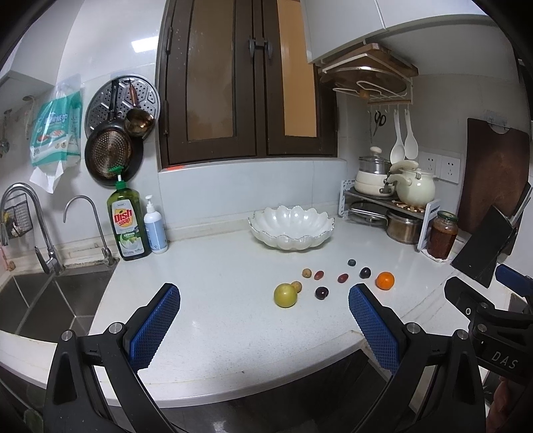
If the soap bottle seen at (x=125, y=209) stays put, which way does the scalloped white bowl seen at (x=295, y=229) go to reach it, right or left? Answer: left
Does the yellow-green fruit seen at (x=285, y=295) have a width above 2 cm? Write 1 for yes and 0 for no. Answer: 1
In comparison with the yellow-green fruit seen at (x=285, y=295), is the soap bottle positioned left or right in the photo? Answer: left
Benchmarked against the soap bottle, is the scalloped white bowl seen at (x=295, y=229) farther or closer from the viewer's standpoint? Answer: farther
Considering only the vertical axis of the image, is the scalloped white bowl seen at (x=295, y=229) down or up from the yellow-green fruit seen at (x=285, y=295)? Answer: up
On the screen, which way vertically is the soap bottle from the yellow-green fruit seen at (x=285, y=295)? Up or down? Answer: up
